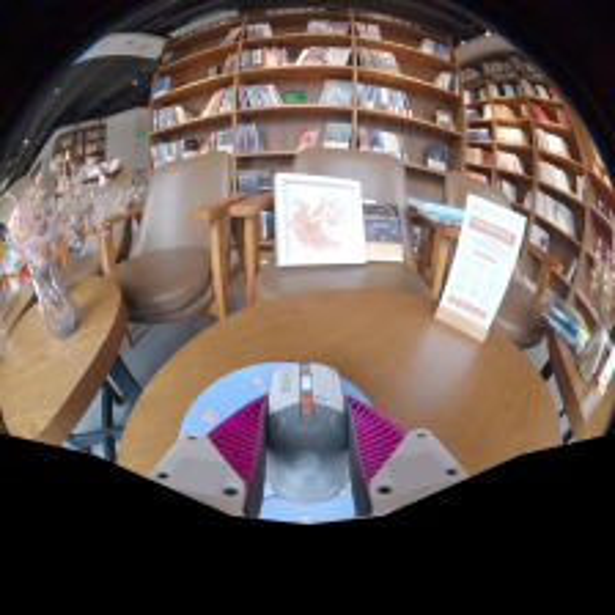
In this image, the depth of pixel column 415, row 361 is roughly two hundred ninety-three millimetres.
In this image, the depth of the round wooden table at column 330, row 344 is roughly three hundred seventeen millimetres.
From where the picture was taken, the mouse at column 306, row 457 is about one hundred nineteen millimetres away.
Pixel column 473, row 339 sits three hundred twenty-eight millimetres from the camera.
The nearer to the camera, of the signboard at column 481, row 264 and pixel column 155, row 328, is the signboard at column 481, row 264.
From the lens, pixel column 174, row 146 is about one thousand four hundred twelve millimetres away.
The z-distance from the camera to pixel column 380, row 133 is one thousand three hundred twelve millimetres.
The z-distance from the camera to pixel column 281, row 361 is two hundred eighty-nine millimetres.
